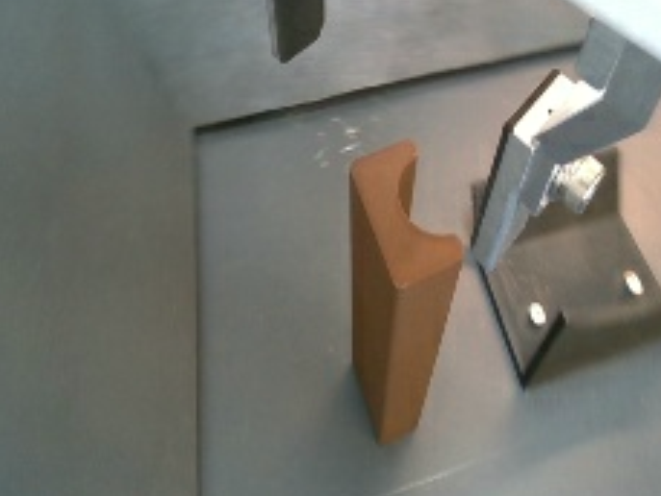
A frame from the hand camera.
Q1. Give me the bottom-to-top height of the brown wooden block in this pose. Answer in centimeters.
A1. It stands 15 centimeters high.

